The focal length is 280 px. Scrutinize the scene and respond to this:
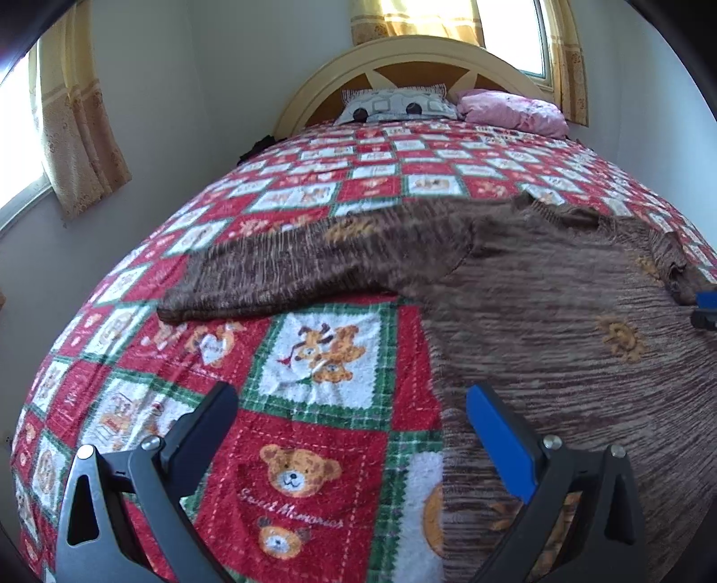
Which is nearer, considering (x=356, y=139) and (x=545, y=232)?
(x=545, y=232)

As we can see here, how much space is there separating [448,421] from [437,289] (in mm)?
102

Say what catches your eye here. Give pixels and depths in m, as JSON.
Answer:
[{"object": "bedspread", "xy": [291, 489], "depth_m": 0.112}, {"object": "brown sweater", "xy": [560, 341], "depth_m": 0.146}, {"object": "quilted bed", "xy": [314, 449], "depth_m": 0.128}]

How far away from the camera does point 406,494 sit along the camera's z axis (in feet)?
0.342

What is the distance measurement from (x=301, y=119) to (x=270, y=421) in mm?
1786

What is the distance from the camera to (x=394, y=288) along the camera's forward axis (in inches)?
8.15

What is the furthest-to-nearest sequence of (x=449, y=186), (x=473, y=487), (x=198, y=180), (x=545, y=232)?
1. (x=198, y=180)
2. (x=449, y=186)
3. (x=545, y=232)
4. (x=473, y=487)

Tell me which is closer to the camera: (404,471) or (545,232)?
(404,471)

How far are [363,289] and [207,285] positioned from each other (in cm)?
15.8

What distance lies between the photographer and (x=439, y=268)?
214 mm

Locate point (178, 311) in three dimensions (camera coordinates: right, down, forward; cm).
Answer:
(-15.5, 0.5, 21.3)

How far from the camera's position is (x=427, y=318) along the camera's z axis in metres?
0.179

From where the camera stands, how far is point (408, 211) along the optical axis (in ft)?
0.948

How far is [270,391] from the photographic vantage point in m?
0.157

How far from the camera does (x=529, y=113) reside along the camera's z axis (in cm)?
84.7

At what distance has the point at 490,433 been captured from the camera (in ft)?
0.275

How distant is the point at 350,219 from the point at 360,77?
1.521 m

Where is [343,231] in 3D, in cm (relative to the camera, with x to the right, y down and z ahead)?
(-0.7, -7.9, 28.2)
